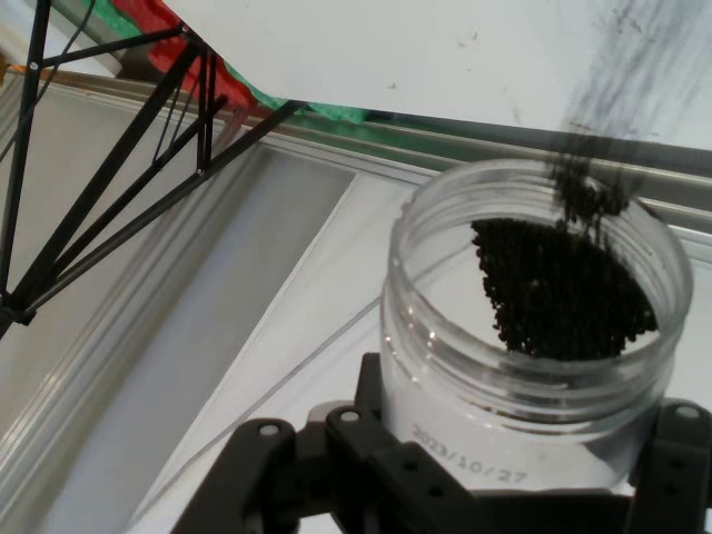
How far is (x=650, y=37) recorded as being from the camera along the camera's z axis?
35.7cm

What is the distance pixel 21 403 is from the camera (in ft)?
4.025

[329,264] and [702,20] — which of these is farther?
[329,264]

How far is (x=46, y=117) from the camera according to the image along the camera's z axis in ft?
6.965

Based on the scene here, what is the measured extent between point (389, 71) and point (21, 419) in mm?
853

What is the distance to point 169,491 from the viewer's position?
904mm

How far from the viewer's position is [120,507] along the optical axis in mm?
949

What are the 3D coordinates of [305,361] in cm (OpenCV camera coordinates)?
(-6.6, 12.2, 87.2)

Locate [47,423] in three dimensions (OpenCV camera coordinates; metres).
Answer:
(-0.487, 0.246, 1.070)

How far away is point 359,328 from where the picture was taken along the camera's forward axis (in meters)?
0.842

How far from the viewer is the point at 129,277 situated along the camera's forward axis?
3.748ft

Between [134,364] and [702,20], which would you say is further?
[134,364]

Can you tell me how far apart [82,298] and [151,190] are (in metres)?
0.250

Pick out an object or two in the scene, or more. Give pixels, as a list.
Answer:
- clear jar (535, 334)

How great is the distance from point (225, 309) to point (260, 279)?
76 millimetres

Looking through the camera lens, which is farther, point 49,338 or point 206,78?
point 49,338

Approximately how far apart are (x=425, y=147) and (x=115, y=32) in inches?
28.22

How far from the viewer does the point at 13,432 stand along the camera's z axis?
1.074 meters
